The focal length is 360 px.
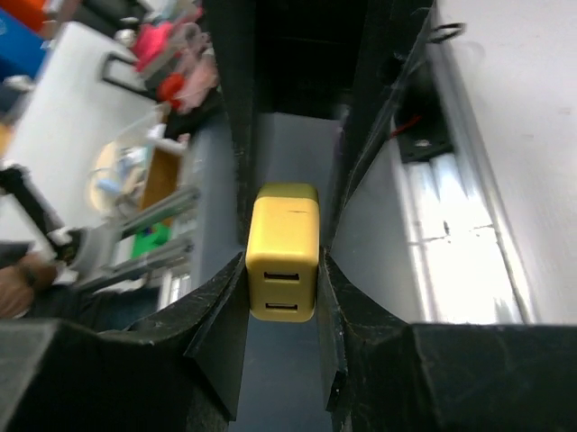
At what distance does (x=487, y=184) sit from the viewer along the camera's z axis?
385mm

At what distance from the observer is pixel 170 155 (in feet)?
3.80

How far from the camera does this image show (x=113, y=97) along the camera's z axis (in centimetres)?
232.0

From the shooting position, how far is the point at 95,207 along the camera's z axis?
1235 millimetres

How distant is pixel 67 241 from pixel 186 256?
0.32 m

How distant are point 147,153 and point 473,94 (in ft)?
3.41

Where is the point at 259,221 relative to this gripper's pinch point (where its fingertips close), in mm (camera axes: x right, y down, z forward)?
(-8, -16, -19)

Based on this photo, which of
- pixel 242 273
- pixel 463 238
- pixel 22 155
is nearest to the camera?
pixel 242 273

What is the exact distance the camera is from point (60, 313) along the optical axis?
0.79m

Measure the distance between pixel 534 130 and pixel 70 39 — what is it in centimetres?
262.3

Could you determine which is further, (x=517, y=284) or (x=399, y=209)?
(x=399, y=209)

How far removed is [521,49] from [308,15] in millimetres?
405

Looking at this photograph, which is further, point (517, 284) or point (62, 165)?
point (62, 165)

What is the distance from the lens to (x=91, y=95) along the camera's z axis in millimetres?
2209

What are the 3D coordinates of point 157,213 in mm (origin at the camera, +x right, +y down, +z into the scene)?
(-305, -1, 778)

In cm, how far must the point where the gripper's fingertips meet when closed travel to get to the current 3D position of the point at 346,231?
33.5

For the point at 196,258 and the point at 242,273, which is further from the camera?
the point at 196,258

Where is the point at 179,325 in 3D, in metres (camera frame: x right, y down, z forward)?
(-0.024, 0.023, 0.072)

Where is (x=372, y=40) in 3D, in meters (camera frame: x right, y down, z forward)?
(0.027, -0.060, 0.121)

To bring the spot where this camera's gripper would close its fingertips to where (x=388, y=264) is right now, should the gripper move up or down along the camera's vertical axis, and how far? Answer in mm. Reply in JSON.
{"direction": "down", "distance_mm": 41}

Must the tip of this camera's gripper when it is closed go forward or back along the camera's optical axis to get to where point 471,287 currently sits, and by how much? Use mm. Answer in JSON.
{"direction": "forward", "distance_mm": 206}

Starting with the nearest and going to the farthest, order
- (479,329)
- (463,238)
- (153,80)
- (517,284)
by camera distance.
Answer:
(479,329) → (517,284) → (463,238) → (153,80)

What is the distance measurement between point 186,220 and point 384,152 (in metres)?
0.45

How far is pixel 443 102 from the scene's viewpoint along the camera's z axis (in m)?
0.45

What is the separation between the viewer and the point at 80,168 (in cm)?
207.6

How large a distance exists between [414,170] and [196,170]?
50.4 centimetres

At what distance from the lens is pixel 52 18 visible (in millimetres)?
676
